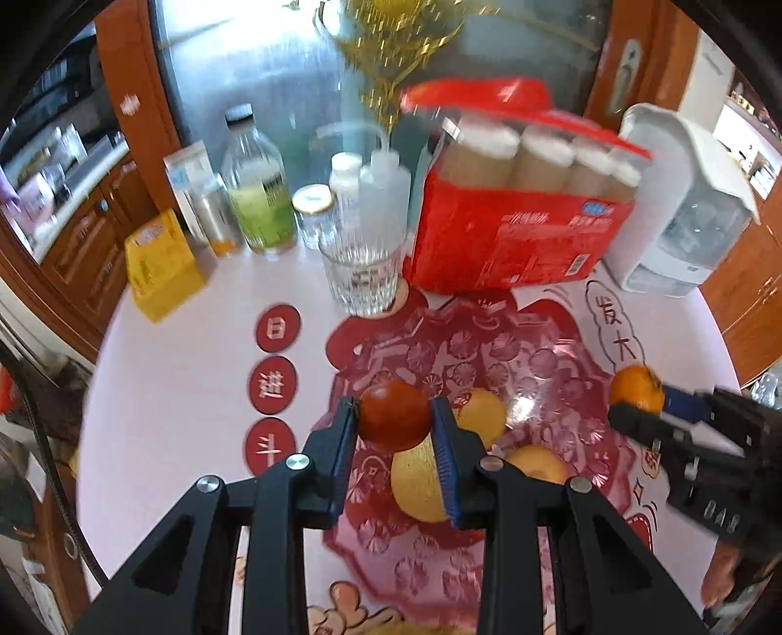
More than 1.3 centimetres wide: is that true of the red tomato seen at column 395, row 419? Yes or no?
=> Yes.
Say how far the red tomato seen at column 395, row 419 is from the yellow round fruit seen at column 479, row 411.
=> Roughly 13.9 centimetres.
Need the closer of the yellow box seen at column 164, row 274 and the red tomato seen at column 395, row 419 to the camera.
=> The red tomato.
